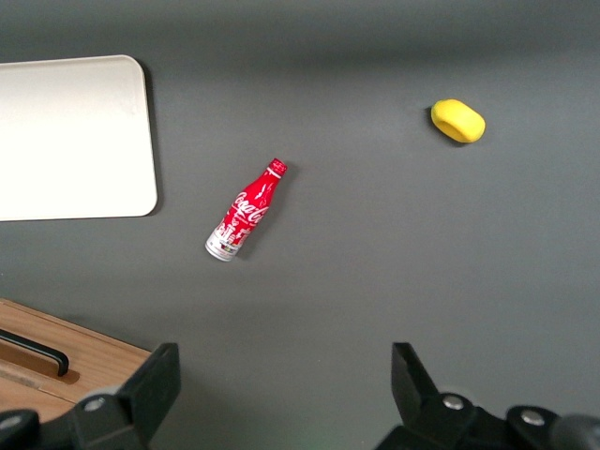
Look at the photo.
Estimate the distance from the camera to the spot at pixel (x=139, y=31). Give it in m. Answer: about 0.59 metres
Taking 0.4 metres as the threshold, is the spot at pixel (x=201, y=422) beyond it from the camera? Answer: yes
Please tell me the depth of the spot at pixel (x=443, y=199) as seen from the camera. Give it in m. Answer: about 0.60 metres
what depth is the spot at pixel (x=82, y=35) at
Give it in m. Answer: about 0.60 metres
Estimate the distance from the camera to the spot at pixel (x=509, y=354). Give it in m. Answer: about 0.63 metres
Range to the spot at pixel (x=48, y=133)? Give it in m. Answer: about 0.63 metres
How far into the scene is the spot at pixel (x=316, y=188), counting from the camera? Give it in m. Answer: about 0.61 metres
